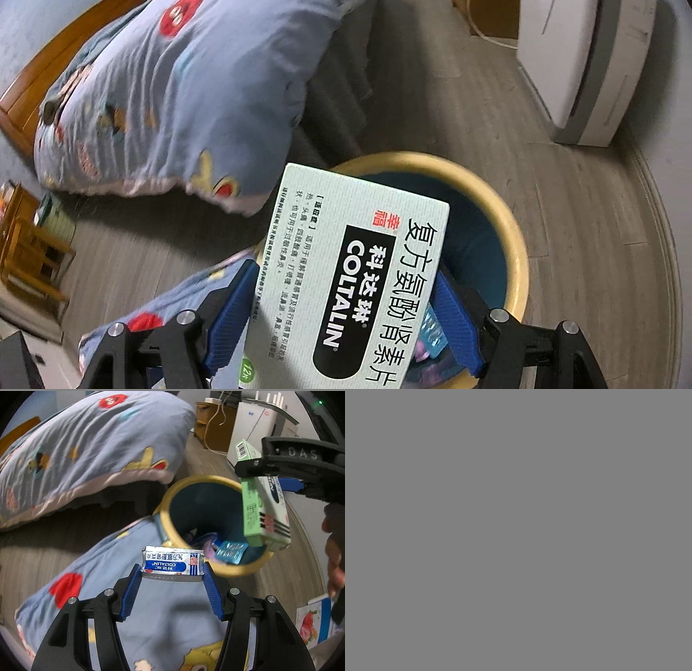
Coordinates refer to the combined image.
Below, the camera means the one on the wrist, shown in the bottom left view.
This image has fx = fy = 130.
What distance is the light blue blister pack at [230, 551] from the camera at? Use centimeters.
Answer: 34.8 cm
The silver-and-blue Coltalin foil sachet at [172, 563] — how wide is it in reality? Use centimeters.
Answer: 3.1 cm
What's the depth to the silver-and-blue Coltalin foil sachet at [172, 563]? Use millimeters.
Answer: 115 mm
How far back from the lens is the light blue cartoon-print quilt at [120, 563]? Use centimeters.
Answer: 21.3 cm
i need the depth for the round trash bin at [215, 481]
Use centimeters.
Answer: 32.1 cm
